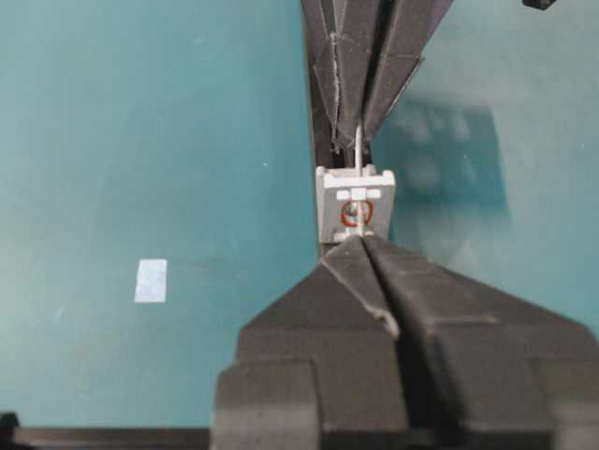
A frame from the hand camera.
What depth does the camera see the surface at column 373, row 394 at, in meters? around 0.072 meters
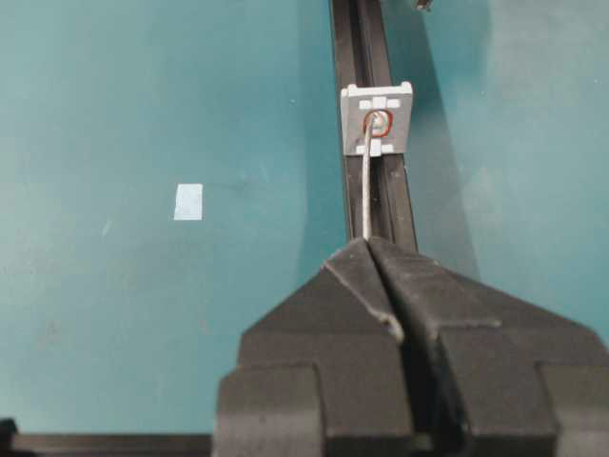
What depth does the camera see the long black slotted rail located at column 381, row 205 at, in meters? around 0.196 meters
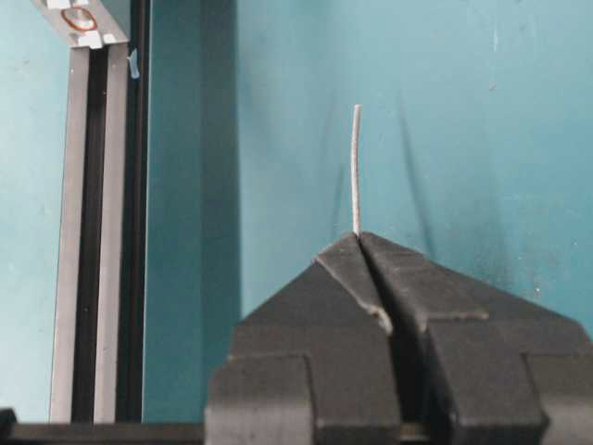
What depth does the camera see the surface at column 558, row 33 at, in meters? around 0.214 meters
